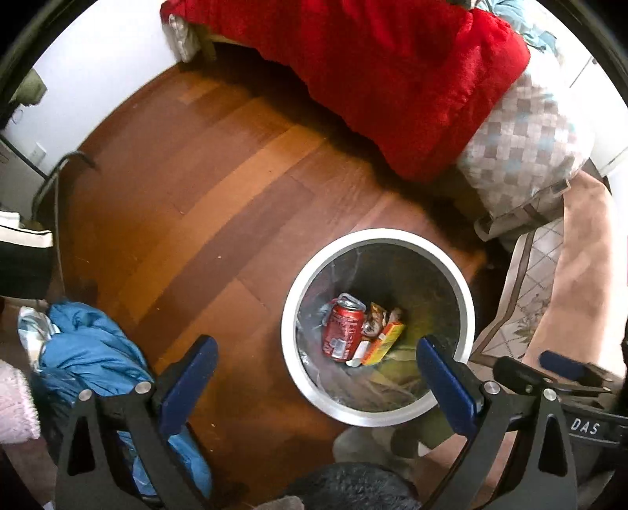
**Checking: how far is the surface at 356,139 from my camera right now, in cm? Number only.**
66.7

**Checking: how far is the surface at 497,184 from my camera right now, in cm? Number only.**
36.9

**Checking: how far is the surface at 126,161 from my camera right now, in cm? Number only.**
64.2

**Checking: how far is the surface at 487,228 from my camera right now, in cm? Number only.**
53.1

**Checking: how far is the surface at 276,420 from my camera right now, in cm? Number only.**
46.8

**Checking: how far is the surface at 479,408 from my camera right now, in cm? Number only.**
5.7

